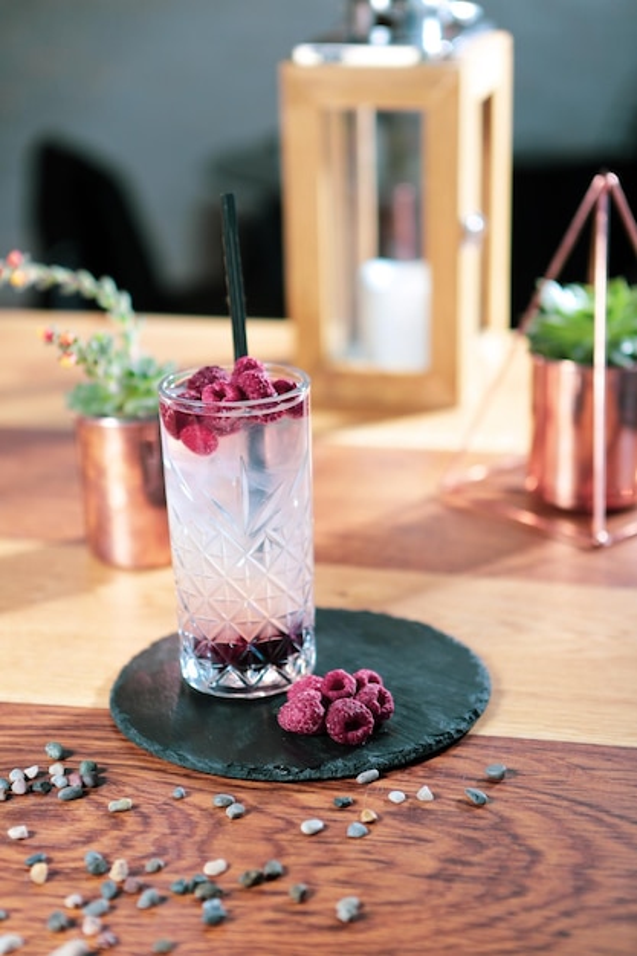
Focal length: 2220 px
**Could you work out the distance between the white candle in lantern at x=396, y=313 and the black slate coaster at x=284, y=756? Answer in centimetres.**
50.8 cm

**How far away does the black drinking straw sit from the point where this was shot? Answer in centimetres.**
102.0 cm

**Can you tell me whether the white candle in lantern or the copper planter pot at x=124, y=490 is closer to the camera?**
the copper planter pot

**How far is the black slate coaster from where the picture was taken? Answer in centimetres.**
98.2 cm

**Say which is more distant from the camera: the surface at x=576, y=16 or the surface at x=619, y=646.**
the surface at x=576, y=16

